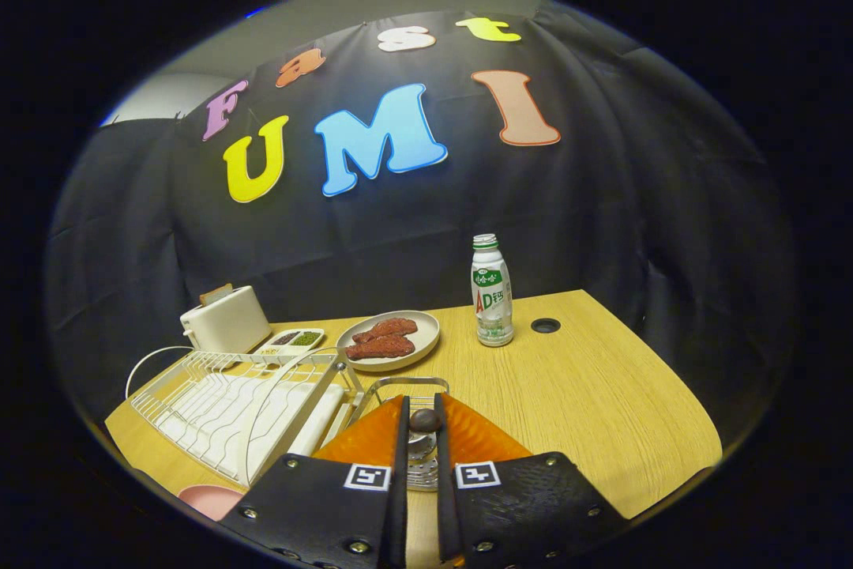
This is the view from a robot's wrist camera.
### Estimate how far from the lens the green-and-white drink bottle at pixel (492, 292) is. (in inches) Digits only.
14.3

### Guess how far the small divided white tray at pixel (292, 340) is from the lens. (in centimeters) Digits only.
53.8

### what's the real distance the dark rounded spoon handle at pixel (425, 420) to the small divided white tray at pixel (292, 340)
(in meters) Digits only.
0.530

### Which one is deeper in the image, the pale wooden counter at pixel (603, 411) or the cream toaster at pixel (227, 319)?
cream toaster

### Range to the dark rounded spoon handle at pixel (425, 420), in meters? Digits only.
0.106

